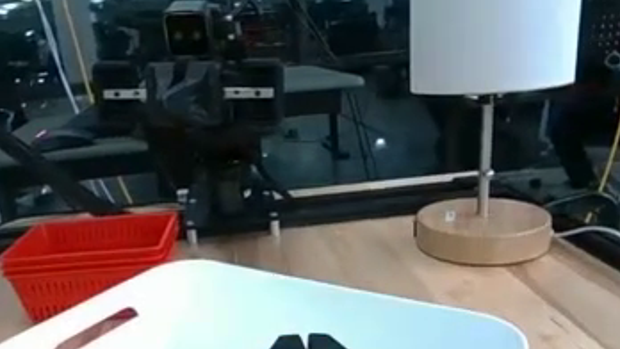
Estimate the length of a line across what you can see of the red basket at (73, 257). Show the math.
Actual size: about 16.9 cm
Opposite edges: (13, 286), (163, 213)
Size in the image = sqrt((163 - 13)^2 + (286 - 213)^2) = 167 px
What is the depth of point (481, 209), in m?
0.64
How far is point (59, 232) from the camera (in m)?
0.62
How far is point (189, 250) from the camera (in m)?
0.71
